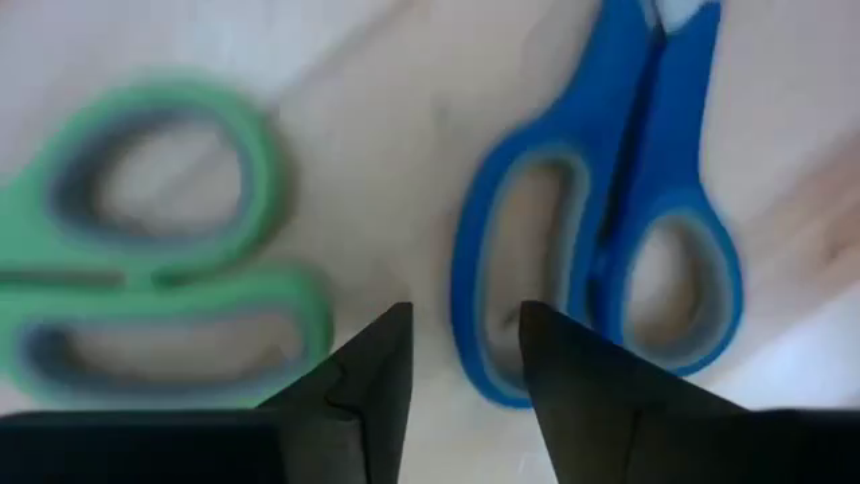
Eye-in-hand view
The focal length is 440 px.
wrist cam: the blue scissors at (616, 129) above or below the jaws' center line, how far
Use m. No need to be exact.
Up by 0.05m.
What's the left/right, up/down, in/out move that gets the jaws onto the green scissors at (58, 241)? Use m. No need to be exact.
Left by 0.09m, up by 0.03m and back by 0.01m.
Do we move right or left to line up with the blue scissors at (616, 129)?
Right.
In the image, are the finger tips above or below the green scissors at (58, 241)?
Below.
